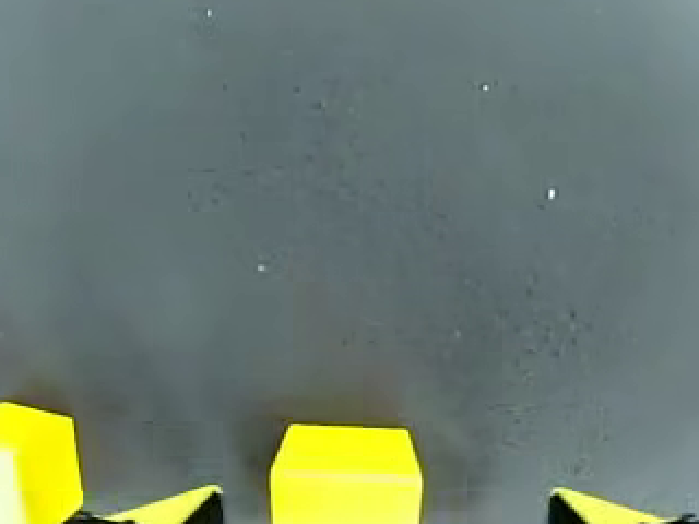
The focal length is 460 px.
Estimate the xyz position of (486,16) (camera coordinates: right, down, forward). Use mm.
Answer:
(36, -69, 110)

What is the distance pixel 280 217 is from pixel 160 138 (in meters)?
0.041

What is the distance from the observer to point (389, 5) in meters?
0.111

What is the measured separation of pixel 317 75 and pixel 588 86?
0.241 feet

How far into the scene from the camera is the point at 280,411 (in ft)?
0.367

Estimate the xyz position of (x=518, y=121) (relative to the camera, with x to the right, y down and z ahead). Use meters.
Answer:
(0.043, -0.038, 0.110)

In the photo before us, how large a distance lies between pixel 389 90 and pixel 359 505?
0.315 feet

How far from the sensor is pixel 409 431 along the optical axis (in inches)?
4.36

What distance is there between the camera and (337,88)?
0.112m

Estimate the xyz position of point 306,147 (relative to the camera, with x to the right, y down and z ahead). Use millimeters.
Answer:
(-11, -29, 112)

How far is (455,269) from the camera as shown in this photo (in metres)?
0.110

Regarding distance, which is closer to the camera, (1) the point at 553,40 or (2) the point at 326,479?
(2) the point at 326,479

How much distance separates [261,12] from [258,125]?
0.035 m

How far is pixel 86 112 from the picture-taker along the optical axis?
114 mm

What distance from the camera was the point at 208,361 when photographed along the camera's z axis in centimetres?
11.2

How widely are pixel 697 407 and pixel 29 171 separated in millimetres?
219

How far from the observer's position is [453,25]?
0.363 feet

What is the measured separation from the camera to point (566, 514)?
87 mm

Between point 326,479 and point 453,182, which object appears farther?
point 453,182

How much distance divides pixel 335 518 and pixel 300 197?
0.073 meters

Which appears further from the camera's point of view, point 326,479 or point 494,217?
point 494,217
